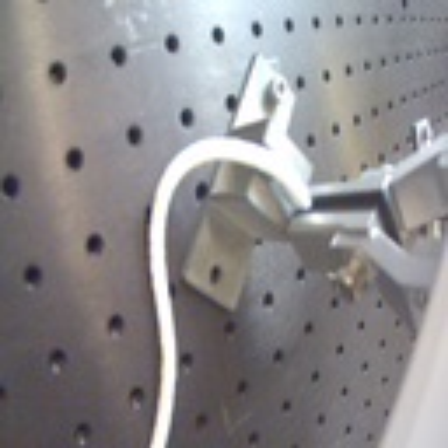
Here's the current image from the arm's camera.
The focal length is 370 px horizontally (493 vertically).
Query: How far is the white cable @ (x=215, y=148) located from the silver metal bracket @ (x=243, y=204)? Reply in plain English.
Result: Looks like 2.2 cm.
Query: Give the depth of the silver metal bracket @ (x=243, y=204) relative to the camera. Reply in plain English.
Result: That's 14.2 cm.
